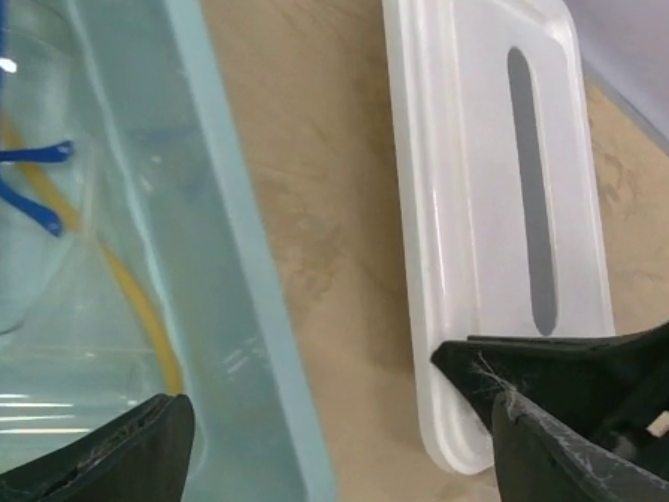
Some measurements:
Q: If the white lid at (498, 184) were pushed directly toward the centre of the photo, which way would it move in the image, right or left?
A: left
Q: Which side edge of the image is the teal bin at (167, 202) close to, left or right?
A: left
